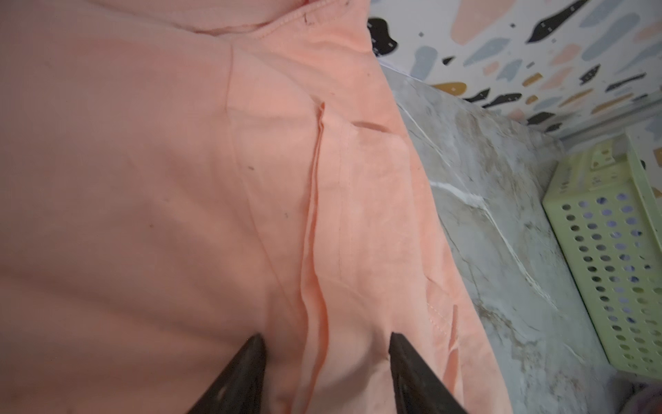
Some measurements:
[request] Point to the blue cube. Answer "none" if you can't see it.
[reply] none
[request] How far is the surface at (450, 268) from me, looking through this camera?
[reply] 16.5cm
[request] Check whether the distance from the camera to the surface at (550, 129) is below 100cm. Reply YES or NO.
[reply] YES
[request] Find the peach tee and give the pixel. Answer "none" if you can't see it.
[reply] (143, 180)
